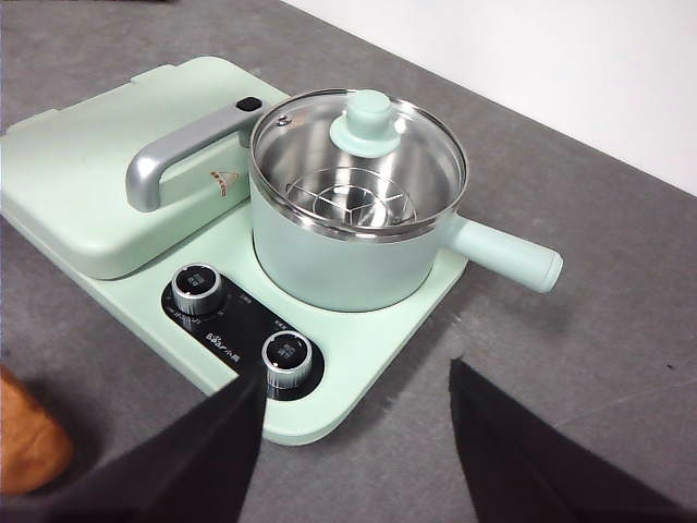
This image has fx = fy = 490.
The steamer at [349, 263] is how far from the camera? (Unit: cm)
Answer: In this image, the depth of the steamer at [349, 263] is roughly 32.3 cm.
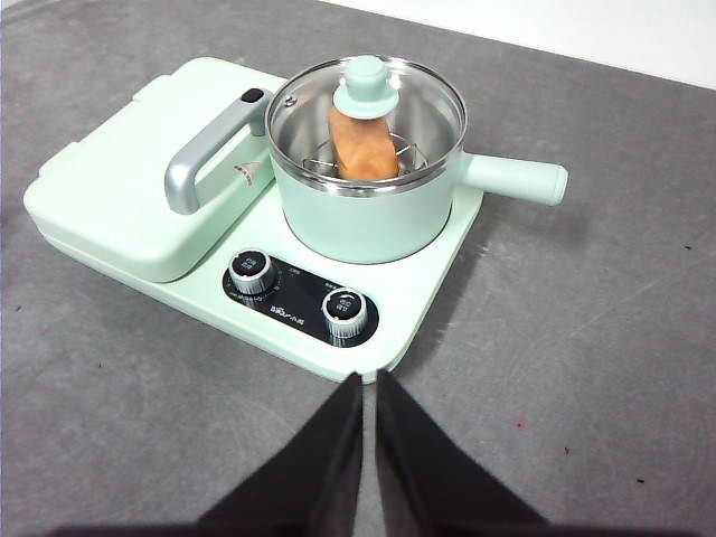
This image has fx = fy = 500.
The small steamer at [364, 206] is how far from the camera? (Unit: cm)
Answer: In this image, the depth of the small steamer at [364, 206] is roughly 36.0 cm.
